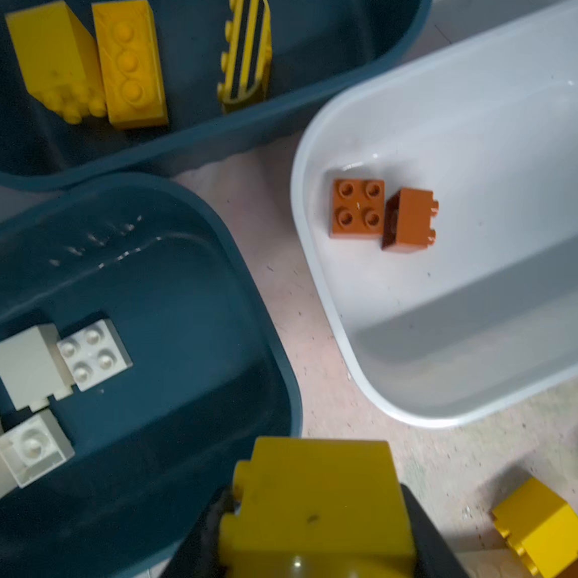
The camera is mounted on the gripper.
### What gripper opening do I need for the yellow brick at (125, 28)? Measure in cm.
A gripper closing on the yellow brick at (125, 28) needs an opening of about 3.3 cm.

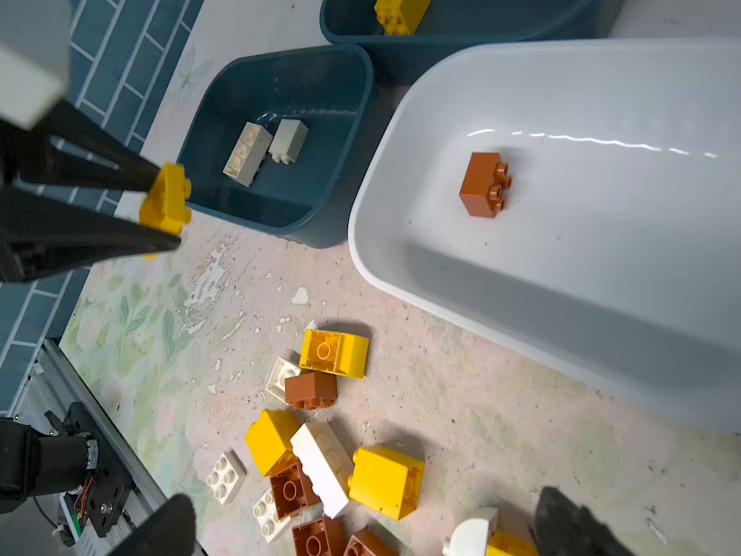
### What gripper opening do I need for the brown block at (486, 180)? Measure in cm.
A gripper closing on the brown block at (486, 180) needs an opening of about 2.8 cm.

